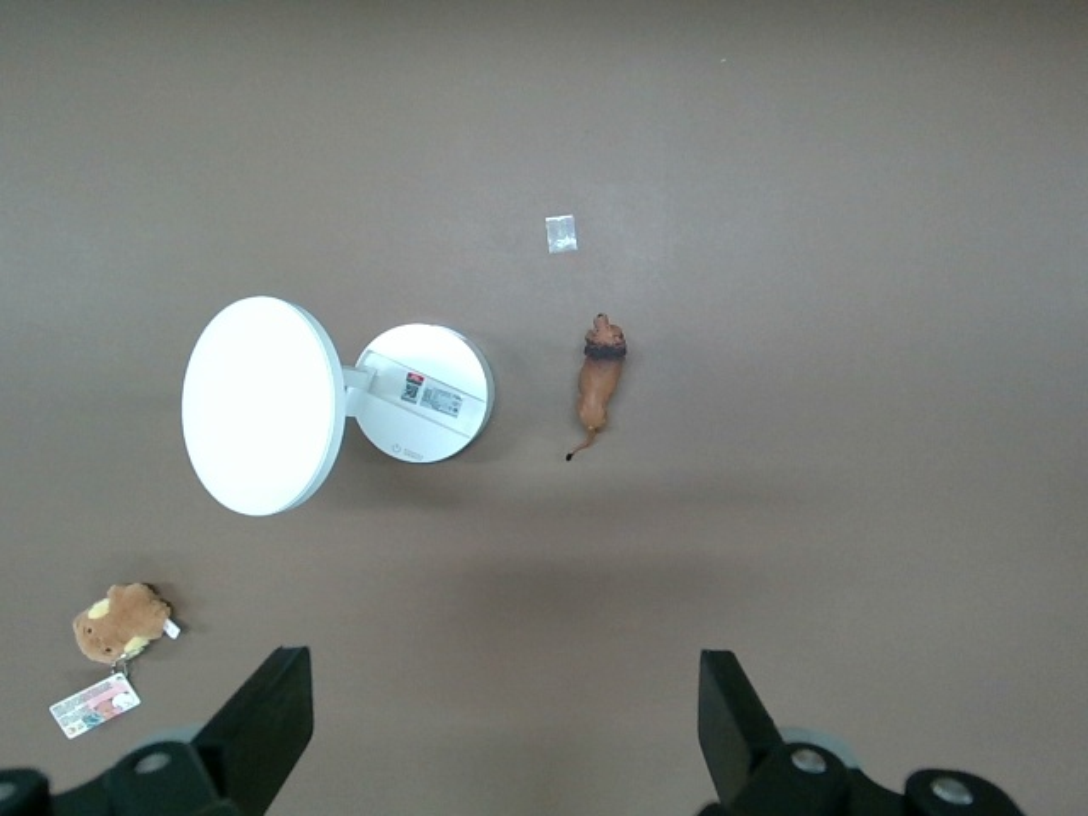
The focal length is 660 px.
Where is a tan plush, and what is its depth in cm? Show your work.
Position in the image: (114, 629)
Endpoints: (101, 600), (142, 648)
Size in the image = √((142 − 101)² + (648 − 600)²) = 63 px
Physical size ≈ 5.7 cm
Depth = focal length × physical size / size in the image = 660 × 5.7 / 63 = 59.7 cm
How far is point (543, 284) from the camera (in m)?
0.568
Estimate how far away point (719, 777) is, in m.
0.129
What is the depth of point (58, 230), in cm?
59.0
